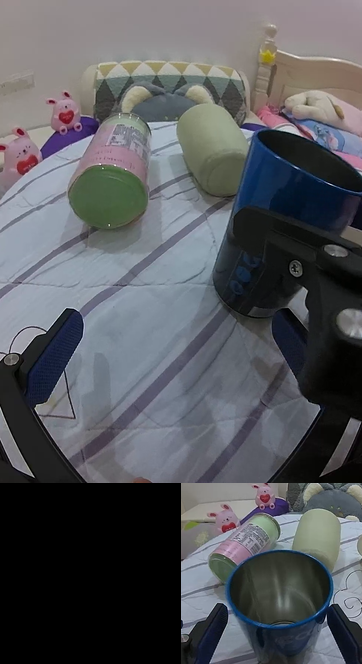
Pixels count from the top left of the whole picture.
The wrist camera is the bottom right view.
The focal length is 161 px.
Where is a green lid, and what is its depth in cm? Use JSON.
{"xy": [224, 567], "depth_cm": 20.8}
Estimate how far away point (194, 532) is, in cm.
101.9
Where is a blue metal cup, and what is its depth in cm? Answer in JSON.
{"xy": [279, 607], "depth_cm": 14.1}
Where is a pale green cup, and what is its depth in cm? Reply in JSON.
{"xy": [317, 537], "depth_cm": 21.1}
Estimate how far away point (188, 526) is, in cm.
111.0
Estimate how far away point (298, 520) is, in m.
0.38
